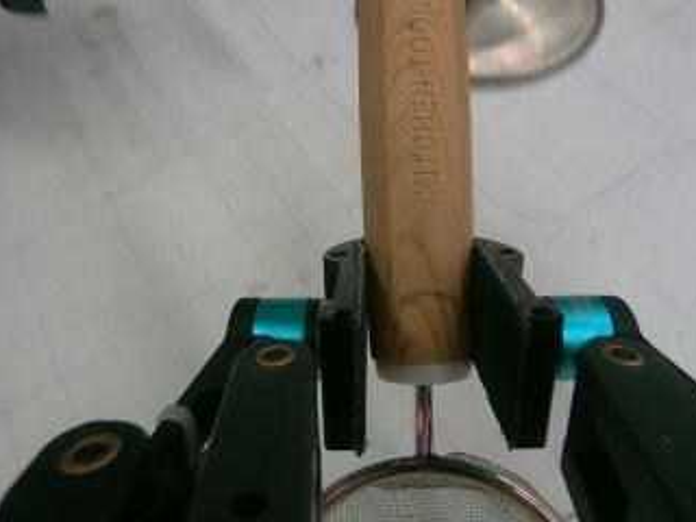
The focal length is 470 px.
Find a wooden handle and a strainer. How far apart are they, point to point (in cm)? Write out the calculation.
Wooden handle: pixel (416, 142), depth ~ 9.9 cm
Strainer: pixel (425, 486), depth ~ 9.4 cm
Difference in the image plane ~ 7.0 cm
Depth difference = 9.9 - 9.4 = 0.5 cm
Distance = sqrt(difference in the image plane**2 + depth difference**2) = sqrt(7.0**2 + 0.5**2) = 7.0 cm
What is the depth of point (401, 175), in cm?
9.9
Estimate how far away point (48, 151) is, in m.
0.259
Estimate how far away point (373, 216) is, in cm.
10.5
